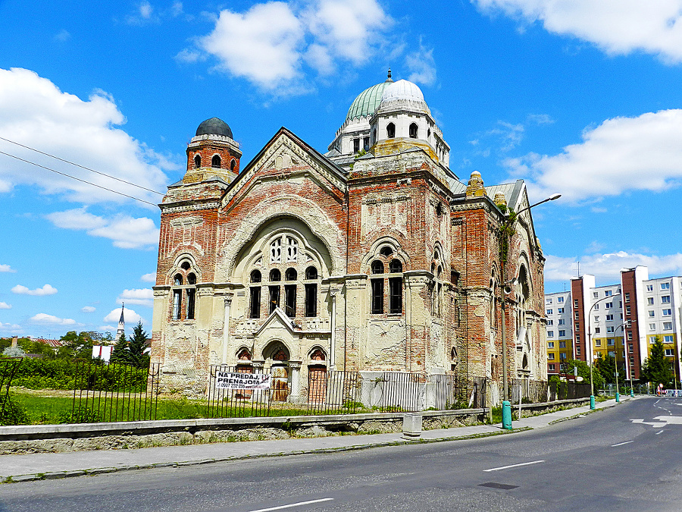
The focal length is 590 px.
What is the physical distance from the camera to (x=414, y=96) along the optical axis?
112 feet

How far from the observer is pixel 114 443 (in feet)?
45.1

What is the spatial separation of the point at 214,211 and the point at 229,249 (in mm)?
2662

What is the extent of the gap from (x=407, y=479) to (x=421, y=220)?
19.6 meters

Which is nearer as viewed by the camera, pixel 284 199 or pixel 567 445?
pixel 567 445

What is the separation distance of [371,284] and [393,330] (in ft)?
8.83

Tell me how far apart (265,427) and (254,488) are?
765cm

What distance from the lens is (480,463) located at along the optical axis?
44.0 ft

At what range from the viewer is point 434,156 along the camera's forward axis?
1323 inches

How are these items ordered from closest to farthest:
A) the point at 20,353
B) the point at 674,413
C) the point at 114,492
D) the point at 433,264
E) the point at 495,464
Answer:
the point at 114,492 < the point at 495,464 < the point at 433,264 < the point at 674,413 < the point at 20,353

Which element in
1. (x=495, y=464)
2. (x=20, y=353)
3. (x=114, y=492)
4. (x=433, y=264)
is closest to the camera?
(x=114, y=492)

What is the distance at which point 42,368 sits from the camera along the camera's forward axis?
35.9 metres

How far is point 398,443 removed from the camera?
17953 millimetres

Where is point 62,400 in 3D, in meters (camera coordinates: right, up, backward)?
(-12.13, -6.27, -25.86)

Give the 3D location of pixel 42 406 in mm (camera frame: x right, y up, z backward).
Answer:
(-11060, -5551, -21969)

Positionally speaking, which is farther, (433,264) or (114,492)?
(433,264)

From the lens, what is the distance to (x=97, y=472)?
432 inches

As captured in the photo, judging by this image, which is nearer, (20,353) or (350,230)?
(350,230)

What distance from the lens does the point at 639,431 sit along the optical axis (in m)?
24.2

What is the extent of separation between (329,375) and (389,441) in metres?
10.8

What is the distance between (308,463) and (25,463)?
18.4ft

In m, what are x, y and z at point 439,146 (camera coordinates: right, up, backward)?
(6.21, 6.91, -37.59)

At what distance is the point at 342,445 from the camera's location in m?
16.3
